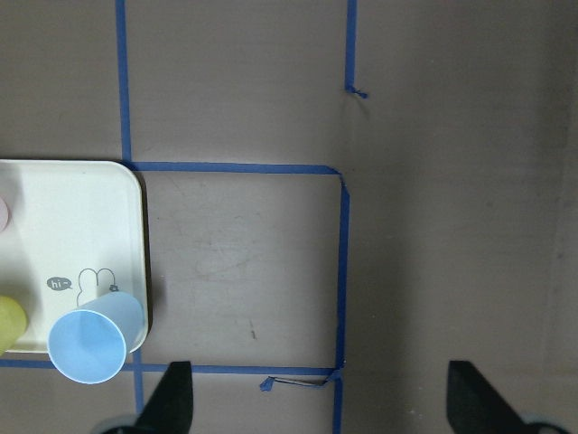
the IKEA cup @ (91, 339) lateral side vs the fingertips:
Left.
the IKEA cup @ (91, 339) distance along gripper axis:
288 mm.
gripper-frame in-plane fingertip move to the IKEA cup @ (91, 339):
Left by 234 mm / down by 109 mm.
